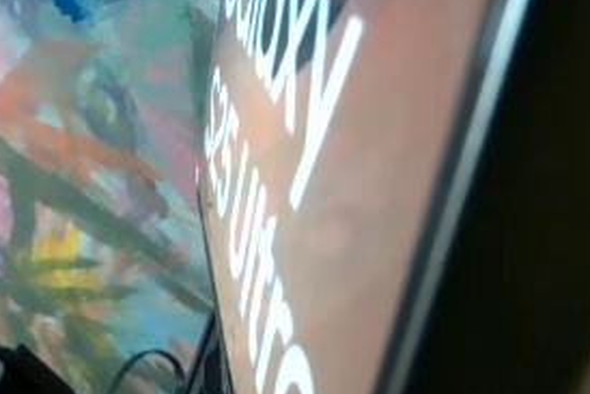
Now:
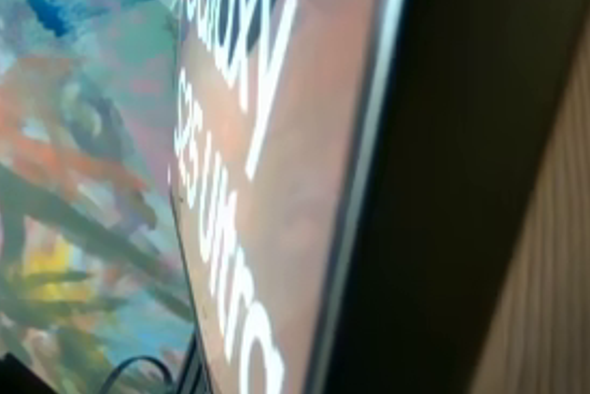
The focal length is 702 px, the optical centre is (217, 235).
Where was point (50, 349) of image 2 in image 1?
[57, 336]
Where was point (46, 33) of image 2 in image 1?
[63, 18]
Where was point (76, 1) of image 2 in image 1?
out of view
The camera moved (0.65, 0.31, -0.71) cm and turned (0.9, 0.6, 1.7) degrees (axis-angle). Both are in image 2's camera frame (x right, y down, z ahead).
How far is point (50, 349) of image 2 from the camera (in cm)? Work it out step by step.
In image 1: (57, 336)
Lens distortion: small
Corrected for the turn = (57, 336) rotated by (-0.9, -0.6, -1.7) degrees = (52, 352)
Disparity in y = 352 - 349 = 3 px, too small to triangulate
Depth by eye ≈ 144.2 cm
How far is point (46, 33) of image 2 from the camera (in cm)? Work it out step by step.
In image 1: (63, 18)
Lens distortion: small
Corrected for the turn = (63, 18) rotated by (-0.9, -0.6, -1.7) degrees = (50, 34)
Disparity in x = 50 - 46 = 4 px, too small to triangulate
Depth by eye ≈ 90.6 cm
